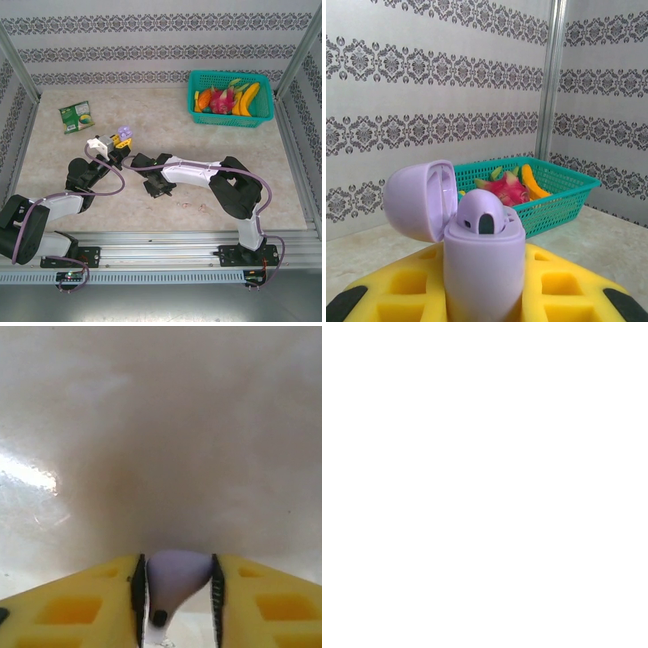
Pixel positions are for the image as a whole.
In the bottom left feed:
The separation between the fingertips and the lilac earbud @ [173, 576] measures 3 millimetres.
